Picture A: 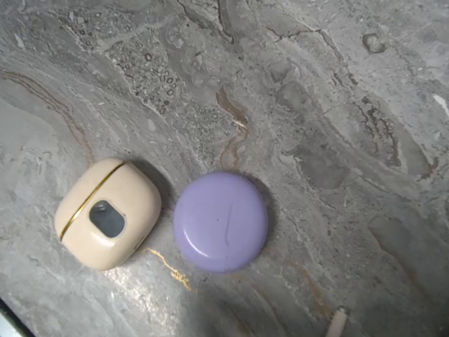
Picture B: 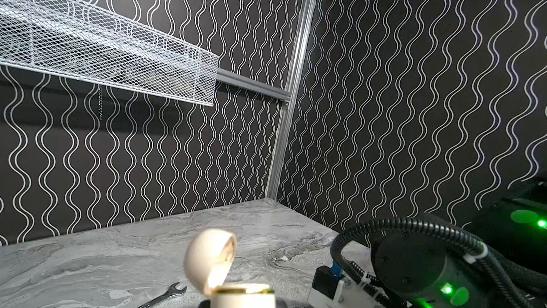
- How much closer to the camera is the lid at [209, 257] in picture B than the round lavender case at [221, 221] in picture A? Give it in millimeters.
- 50 millimeters
